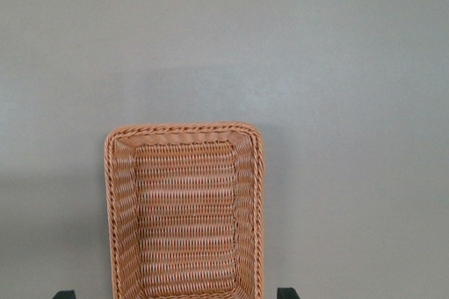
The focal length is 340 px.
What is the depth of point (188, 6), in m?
0.54
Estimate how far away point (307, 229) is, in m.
0.59
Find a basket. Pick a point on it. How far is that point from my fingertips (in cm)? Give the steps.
Where the fingertips would meet: at (177, 295), depth ≈ 16.4 cm
Basket: at (184, 182), depth ≈ 57.5 cm
Ahead = object depth - fingertip depth = 57.5 - 16.4 = 41.1 cm
Right of the fingertips ≈ -1.4 cm
Down from the fingertips ≈ -4.1 cm
Distance = √(ahead² + right² + down²) = √(41.1² + (-1.4)² + (-4.1)²) = 41.3 cm
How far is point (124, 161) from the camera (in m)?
0.55
